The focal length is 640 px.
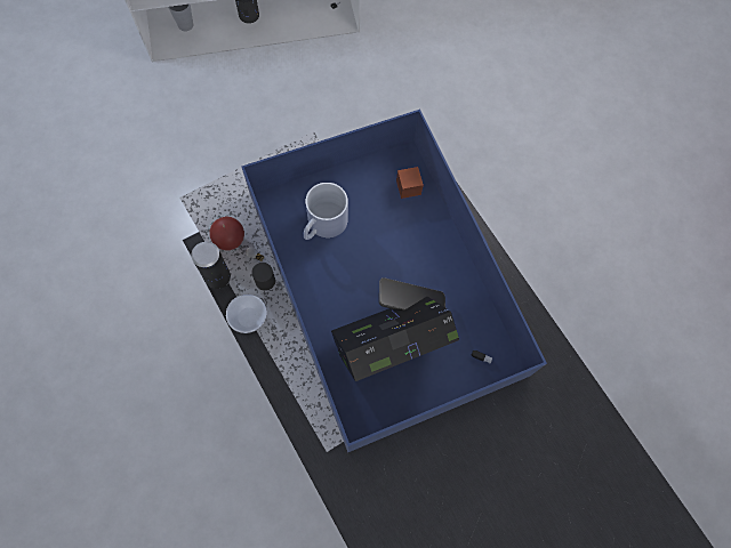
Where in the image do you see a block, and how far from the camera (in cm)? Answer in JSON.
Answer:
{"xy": [409, 183], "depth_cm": 139.9}

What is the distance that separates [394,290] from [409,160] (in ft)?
1.134

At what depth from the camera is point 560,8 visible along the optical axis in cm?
241.2

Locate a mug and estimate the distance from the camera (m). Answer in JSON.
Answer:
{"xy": [326, 207], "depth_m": 1.420}

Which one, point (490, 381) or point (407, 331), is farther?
point (490, 381)

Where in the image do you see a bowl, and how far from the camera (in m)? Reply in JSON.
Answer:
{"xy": [246, 313], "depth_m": 1.334}

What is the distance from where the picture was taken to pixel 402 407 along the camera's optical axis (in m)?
1.276

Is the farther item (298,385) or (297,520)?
(297,520)

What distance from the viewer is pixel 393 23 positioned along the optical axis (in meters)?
2.364

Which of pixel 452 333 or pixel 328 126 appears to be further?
pixel 328 126

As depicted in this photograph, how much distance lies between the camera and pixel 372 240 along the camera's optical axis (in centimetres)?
140.0

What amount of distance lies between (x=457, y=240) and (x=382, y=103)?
0.996m

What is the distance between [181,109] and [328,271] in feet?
3.756

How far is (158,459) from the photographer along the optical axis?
1.812 metres

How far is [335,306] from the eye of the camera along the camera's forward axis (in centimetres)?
134.5

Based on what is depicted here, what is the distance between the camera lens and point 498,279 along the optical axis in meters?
1.272

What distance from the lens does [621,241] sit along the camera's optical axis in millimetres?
2081

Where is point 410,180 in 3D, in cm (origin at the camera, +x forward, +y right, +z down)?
(140.1, 9.9, -20.3)

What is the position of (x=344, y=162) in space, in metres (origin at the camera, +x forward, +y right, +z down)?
(1.461, -0.048, -0.253)

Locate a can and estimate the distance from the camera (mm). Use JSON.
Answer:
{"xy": [210, 265], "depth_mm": 1234}

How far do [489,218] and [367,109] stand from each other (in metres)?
0.576
